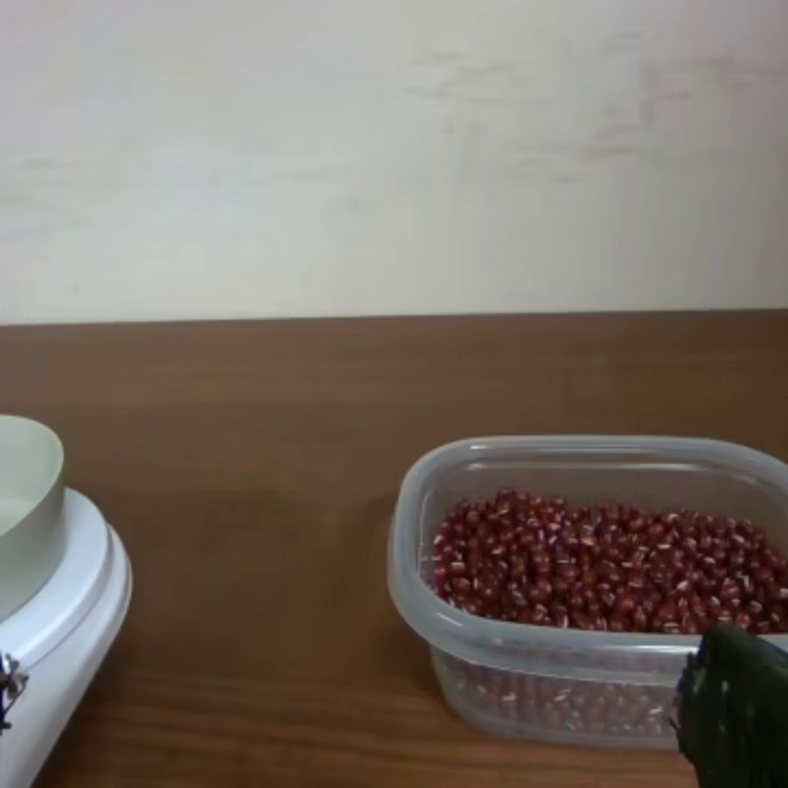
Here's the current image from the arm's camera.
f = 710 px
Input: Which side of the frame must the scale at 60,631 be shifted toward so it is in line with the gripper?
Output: right
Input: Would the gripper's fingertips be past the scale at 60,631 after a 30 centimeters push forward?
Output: Yes.
